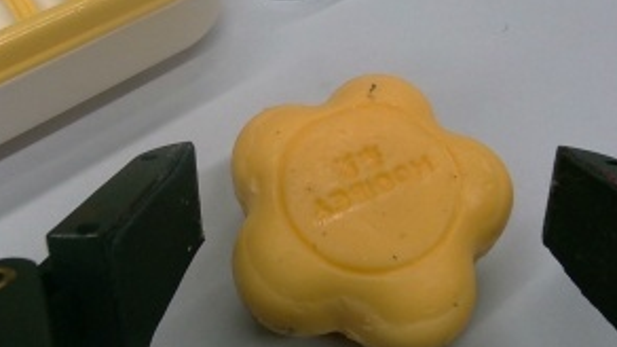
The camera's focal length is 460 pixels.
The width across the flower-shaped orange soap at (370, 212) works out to 0.06 metres.
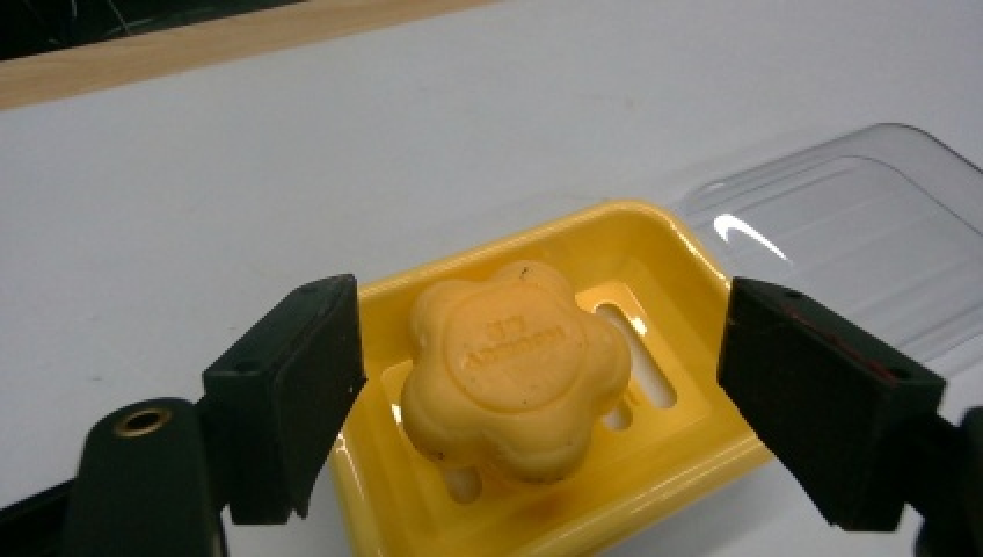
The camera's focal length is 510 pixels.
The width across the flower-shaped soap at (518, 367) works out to 0.06 metres.
